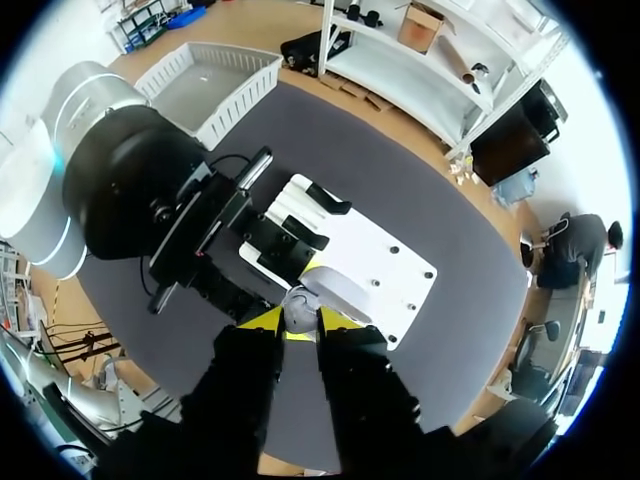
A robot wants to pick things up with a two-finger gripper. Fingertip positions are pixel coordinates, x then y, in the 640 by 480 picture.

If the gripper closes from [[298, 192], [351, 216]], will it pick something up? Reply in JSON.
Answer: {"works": true}

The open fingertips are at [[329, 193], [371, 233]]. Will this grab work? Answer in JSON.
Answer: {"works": false, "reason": "slips"}

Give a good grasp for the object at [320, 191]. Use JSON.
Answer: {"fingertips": [[305, 186], [348, 218]]}

